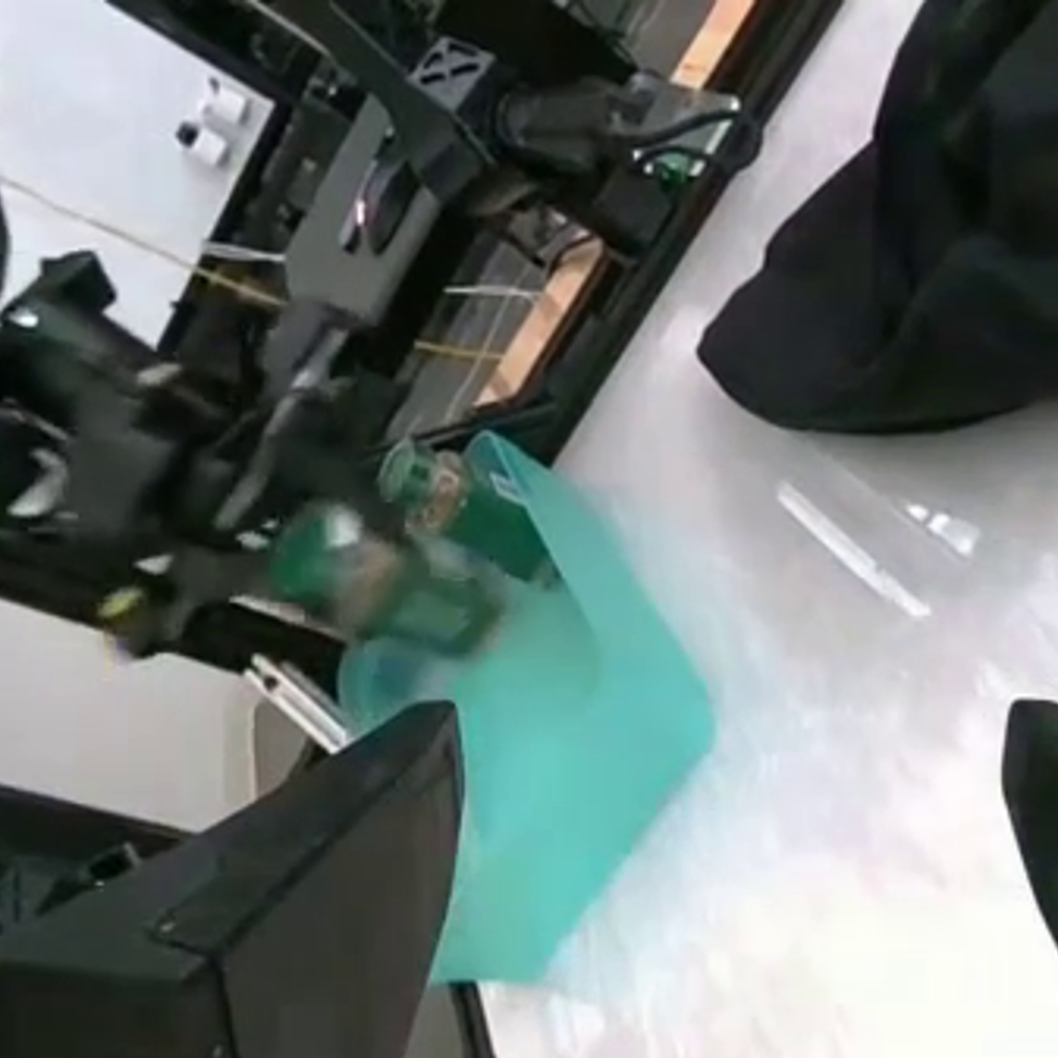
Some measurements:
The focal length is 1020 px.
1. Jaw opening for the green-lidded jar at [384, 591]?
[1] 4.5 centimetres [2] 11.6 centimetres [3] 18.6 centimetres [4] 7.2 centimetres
[1]
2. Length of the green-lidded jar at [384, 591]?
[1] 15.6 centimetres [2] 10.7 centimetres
[2]
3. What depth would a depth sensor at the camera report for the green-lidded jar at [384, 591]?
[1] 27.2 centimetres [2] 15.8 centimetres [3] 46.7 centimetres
[3]
